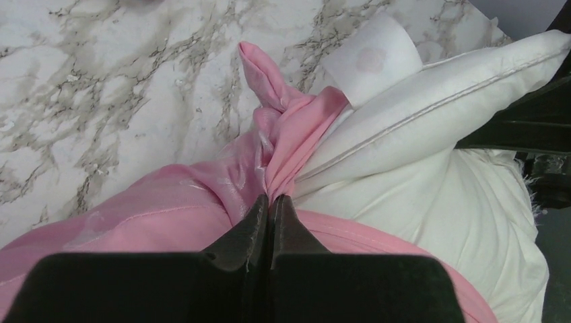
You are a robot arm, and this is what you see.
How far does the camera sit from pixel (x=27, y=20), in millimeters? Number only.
343
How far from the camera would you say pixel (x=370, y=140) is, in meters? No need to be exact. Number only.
0.16
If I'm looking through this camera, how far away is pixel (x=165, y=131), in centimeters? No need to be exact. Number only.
37
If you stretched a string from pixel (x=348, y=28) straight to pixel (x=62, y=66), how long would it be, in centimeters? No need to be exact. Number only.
40
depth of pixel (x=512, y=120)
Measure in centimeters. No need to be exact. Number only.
21
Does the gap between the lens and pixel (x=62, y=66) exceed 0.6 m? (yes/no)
No
